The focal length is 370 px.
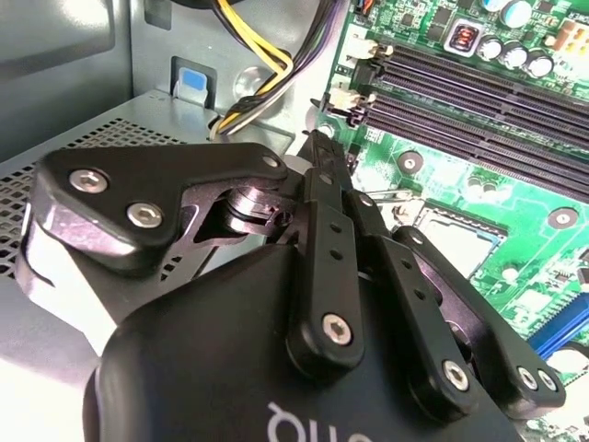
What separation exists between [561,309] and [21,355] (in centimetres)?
24.0

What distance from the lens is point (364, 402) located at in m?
0.065

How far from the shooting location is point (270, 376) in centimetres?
6.1

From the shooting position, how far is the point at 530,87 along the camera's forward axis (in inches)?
5.47

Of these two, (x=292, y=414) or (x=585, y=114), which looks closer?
(x=292, y=414)

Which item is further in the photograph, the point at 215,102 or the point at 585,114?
the point at 215,102

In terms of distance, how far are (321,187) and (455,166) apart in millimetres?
81

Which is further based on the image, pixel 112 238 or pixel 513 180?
pixel 513 180

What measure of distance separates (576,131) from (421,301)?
11.1 cm

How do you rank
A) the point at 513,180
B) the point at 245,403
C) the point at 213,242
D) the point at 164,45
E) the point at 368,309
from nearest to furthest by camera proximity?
the point at 245,403 → the point at 368,309 → the point at 213,242 → the point at 513,180 → the point at 164,45

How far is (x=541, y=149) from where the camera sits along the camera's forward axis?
0.495 ft

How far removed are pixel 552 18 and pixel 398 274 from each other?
0.371 ft

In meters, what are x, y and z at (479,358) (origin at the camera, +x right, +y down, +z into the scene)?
(0.052, 0.038, 0.099)

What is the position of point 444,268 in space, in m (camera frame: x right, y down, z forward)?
(0.050, 0.016, 0.119)

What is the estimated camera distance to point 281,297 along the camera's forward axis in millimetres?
78

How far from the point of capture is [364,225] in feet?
0.396

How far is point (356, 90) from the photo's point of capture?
0.155 metres

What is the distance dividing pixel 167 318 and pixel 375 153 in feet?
0.464

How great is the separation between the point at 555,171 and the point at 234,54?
6.13 inches

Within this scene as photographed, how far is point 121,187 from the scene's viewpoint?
76 mm

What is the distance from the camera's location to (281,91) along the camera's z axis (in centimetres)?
15.8

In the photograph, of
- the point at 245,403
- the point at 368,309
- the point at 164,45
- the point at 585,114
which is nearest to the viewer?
the point at 245,403

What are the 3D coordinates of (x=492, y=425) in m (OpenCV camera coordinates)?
(0.042, 0.043, 0.075)
